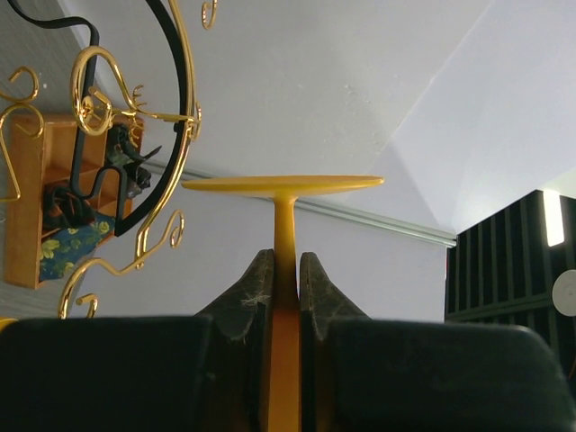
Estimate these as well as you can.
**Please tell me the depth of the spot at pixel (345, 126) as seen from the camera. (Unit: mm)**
I'd estimate 695 mm.

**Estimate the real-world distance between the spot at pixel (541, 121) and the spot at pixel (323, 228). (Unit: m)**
roughly 0.565 m

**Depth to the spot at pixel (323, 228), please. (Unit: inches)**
Maybe 39.7 in.

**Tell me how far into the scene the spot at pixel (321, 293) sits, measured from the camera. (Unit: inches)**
Approximately 3.8 in.

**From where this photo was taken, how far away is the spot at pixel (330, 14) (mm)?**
The spot at pixel (330, 14) sits about 484 mm away.

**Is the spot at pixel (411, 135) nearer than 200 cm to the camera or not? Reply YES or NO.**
YES.

